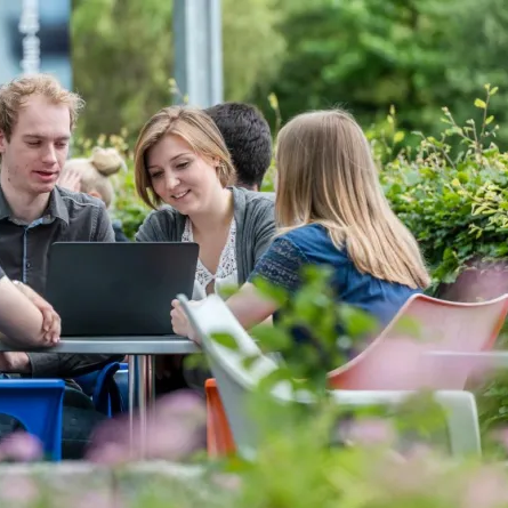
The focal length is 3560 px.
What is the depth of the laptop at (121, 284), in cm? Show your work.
Edge pixels: (44, 289), (192, 290)
True span ≈ 27.0 cm
Span in the image = sqrt((192 - 44)^2 + (290 - 289)^2) = 148 px
Depth = focal length * true span / span in the image = 3560 * 27.0 / 148 = 649.5 cm
